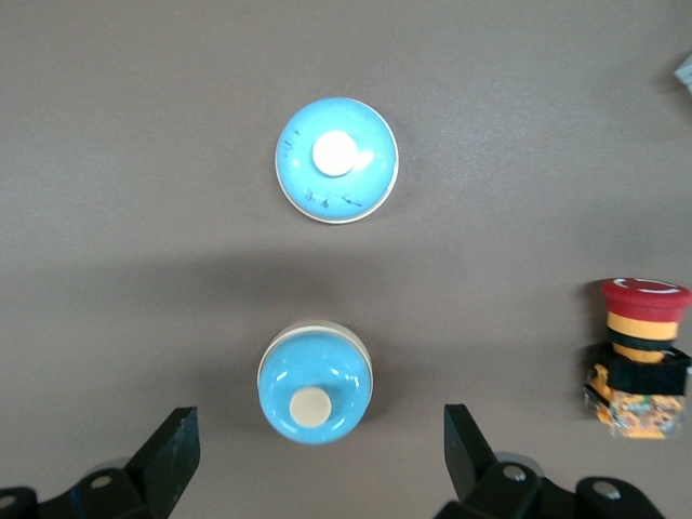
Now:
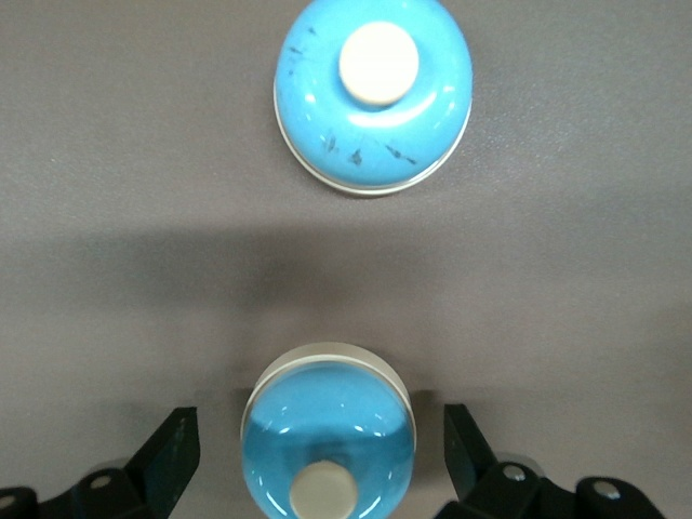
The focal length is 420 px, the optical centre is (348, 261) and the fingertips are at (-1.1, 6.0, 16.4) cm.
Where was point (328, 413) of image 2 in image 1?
[313, 362]
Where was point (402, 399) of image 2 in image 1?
[362, 355]
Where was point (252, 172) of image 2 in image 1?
[262, 209]
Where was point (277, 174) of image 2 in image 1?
[278, 210]
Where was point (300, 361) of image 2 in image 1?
[294, 331]
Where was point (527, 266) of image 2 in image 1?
[443, 266]
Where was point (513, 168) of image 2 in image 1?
[430, 203]
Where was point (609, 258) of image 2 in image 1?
[496, 260]
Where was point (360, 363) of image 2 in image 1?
[335, 332]
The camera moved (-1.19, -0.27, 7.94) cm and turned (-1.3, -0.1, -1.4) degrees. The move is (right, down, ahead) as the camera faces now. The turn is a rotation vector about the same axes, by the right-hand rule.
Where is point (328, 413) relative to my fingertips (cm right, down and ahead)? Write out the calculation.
Match in image 1: (313, 362)
Lens distortion: small
Corrected for the turn = (313, 362) rotated by (1.3, 0.1, 1.4) degrees = (312, 351)
Parallax in y = 351 − 413 = -62 px
Pixels from centre = 351 − 261 = 90 px
Depth = (focal length × move down − pixels from centre × move ahead) ÷ parallax = (420 × (-0.27) − 90 × 7.94) ÷ (-62) = (-113.4 − 714.6) ÷ (-62) = -828 ÷ (-62) = 13.4 cm
Right of the camera = (x − centre x) × depth ÷ focal length = (328 − 348) × 13.4 ÷ 420 = -0.6 cm
Down from the camera = (y − centre y) × depth ÷ focal length = (413 − 261) × 13.4 ÷ 420 = 4.8 cm
Offset = (right, down, depth) − fingertips = (-0.6, 4.8, 13.4) − (-1.1, 6.0, 16.4) = (0.5, -1.2, -3.0) cm
Between the fingers? maybe
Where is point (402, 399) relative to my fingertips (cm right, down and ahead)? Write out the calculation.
Match in image 1: (362, 355)
Lens distortion: small
Corrected for the turn = (362, 355) rotated by (1.3, 0.1, 1.4) degrees = (360, 345)
Parallax in y = 345 − 399 = -54 px
Pixels from centre = 345 − 261 = 84 px
Depth = (focal length × move down − pixels from centre × move ahead) ÷ parallax = (420 × (-0.27) − 84 × 7.94) ÷ (-54) = (-113.4 − 666.96) ÷ (-54) = -780.36 ÷ (-54) = 14.5 cm
Right of the camera = (x − centre x) × depth ÷ focal length = (402 − 348) × 14.5 ÷ 420 = 1.9 cm
Down from the camera = (y − centre y) × depth ÷ focal length = (399 − 261) × 14.5 ÷ 420 = 4.8 cm
Offset = (right, down, depth) − fingertips = (1.9, 4.8, 14.5) − (-1.1, 6.0, 16.4) = (3.0, -1.2, -1.9) cm
Between the fingers? maybe
